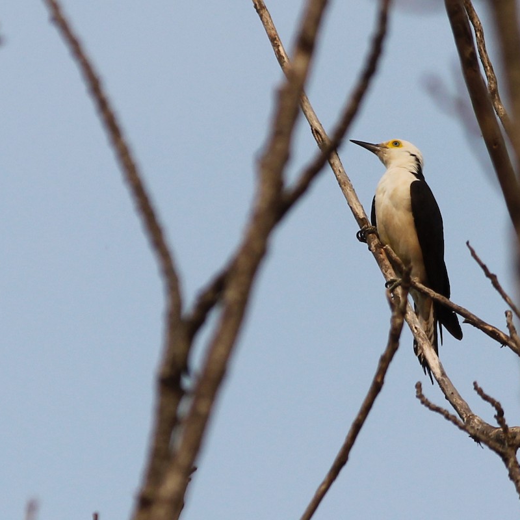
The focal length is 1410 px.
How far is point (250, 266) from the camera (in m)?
0.59
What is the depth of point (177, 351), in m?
0.61
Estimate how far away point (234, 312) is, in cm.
59.3
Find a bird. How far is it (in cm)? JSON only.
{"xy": [413, 234], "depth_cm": 129.6}
